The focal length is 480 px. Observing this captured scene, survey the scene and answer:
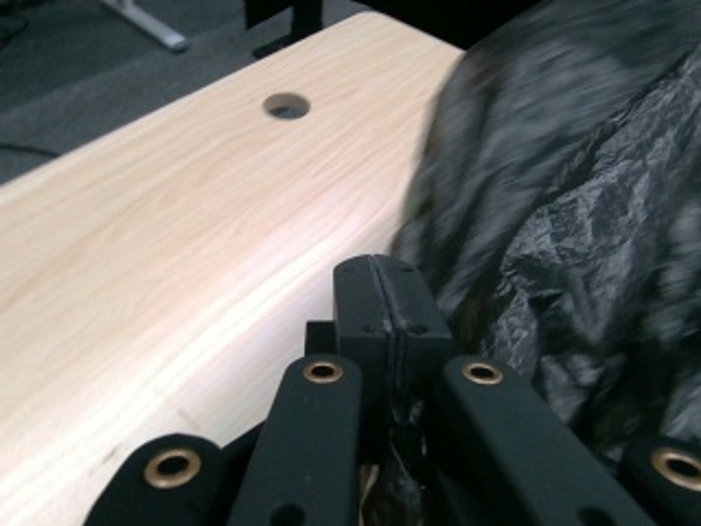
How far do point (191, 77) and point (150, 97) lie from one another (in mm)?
173

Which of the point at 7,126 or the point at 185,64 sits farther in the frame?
the point at 185,64

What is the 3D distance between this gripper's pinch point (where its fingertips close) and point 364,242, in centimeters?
28.4

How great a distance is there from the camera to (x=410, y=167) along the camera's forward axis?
461mm

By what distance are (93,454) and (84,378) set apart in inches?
2.03

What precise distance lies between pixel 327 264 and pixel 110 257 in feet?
0.553

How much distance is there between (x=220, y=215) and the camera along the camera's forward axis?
1.306 ft

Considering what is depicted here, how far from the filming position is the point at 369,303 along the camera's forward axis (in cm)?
9.4

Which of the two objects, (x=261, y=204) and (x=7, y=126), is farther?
(x=7, y=126)

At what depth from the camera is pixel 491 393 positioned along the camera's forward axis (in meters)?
0.067

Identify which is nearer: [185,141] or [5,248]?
[5,248]

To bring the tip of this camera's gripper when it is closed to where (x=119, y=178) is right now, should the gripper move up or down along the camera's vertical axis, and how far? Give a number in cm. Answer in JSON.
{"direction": "up", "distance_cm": 8.3}

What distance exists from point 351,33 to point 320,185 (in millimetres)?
288

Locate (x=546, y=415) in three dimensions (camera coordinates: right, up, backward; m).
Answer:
(0.026, -0.020, -0.063)

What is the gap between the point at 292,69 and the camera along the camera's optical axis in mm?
547

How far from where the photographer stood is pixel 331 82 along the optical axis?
53.7 centimetres

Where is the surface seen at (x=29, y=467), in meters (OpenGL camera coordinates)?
(-0.186, -0.119, -0.265)

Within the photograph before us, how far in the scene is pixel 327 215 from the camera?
0.411 metres

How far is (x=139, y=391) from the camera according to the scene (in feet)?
0.984

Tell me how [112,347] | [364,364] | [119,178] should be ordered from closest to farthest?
[364,364]
[112,347]
[119,178]

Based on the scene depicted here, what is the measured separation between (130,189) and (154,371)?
0.178 m

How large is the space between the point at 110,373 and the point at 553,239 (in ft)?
0.947

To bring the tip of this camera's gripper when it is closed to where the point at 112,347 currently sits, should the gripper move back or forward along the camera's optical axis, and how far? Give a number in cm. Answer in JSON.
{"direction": "forward", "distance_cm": 20.2}

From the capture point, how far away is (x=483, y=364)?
0.247 ft

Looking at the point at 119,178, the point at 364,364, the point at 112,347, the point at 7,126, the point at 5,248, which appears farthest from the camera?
the point at 7,126

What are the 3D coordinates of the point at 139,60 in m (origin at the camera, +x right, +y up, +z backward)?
(-0.762, 0.729, -1.671)

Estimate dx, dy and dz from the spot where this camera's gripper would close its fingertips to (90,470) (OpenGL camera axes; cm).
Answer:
(-15.6, -11.3, -15.5)
